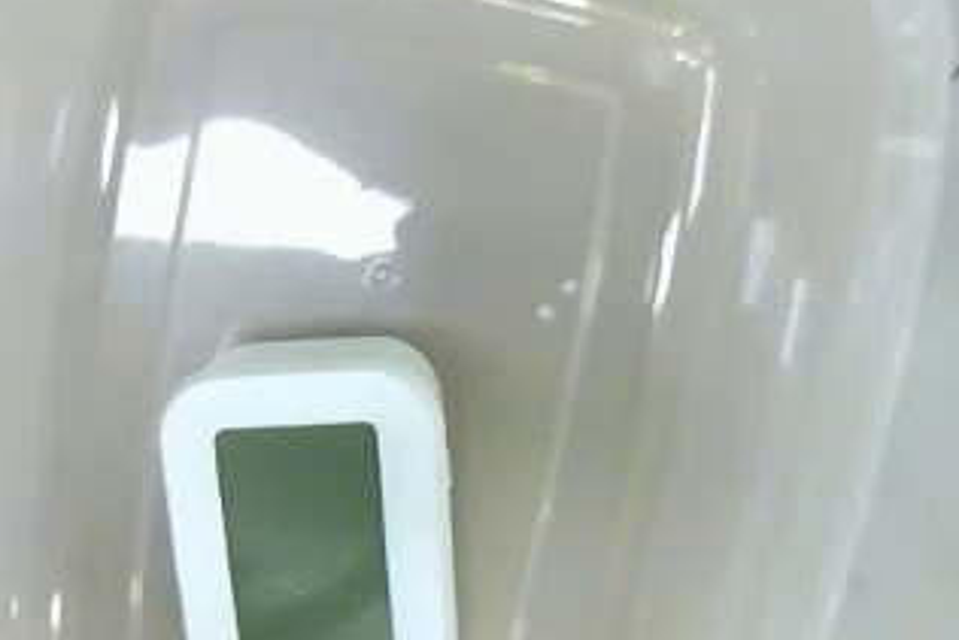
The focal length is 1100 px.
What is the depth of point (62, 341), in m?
0.30
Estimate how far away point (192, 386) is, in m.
0.25
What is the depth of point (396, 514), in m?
0.25
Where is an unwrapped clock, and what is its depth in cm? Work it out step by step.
Location: (308, 589)
Edges: (183, 606), (453, 589)
Size in the image = √((453 - 183)² + (606 - 589)²) = 271 px
Real size ≈ 6.5 cm
Distance from the camera = focal length · real size / size in the image = 1100 · 6.5 / 271 = 26.4 cm
